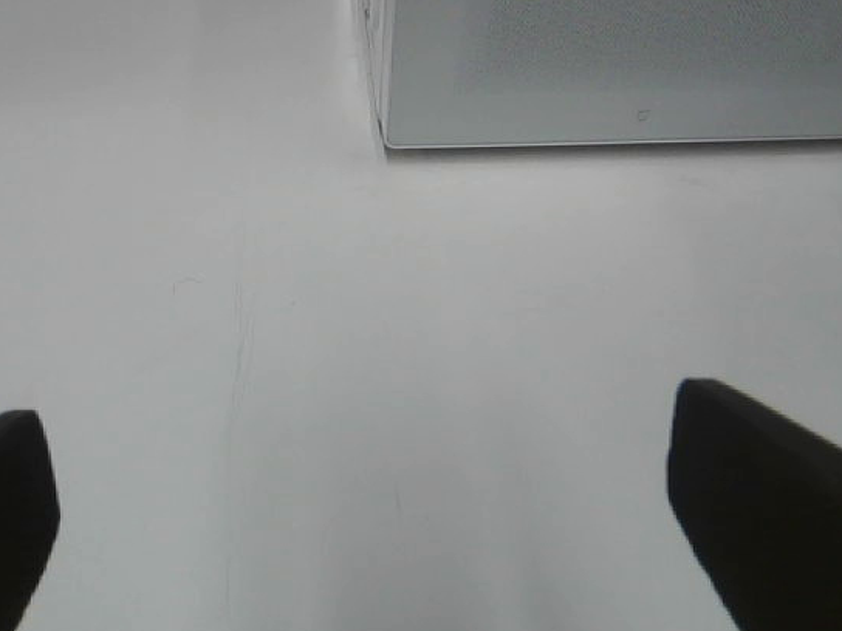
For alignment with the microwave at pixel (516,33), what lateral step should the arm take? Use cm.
right 10.0
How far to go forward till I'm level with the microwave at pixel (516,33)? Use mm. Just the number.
394
